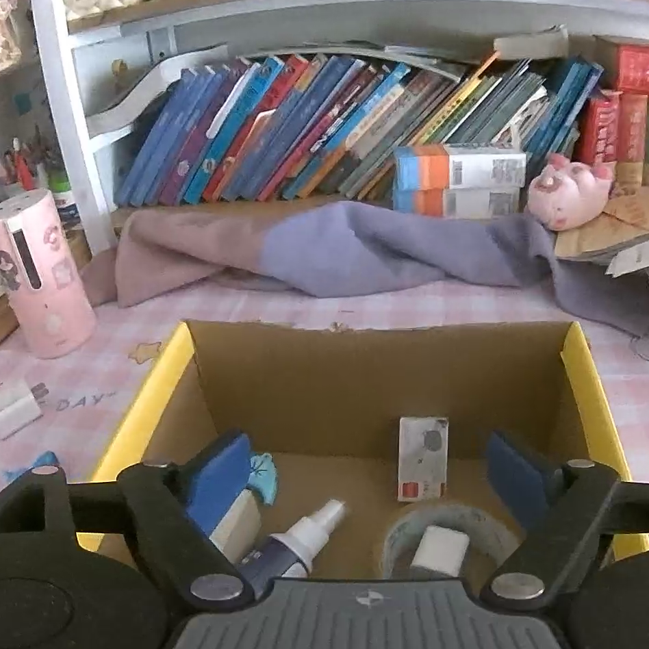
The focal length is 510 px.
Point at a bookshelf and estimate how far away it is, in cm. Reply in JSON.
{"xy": [383, 134], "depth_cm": 59.4}
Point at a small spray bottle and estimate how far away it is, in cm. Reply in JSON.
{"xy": [309, 535], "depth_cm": 27.1}
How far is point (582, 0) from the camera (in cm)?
48.1
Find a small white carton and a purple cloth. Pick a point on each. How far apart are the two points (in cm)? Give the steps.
Small white carton: pixel (422, 459), depth ≈ 30.7 cm
Purple cloth: pixel (329, 251), depth ≈ 52.2 cm
Gap across the image ≈ 17.1 cm
Depth gap = 52.2 - 30.7 = 21.5 cm
Total distance = √(gap across the image² + depth gap²) = √(17.1² + 21.5²) = 27.5 cm
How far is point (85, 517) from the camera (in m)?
0.077
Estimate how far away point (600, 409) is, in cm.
22.1
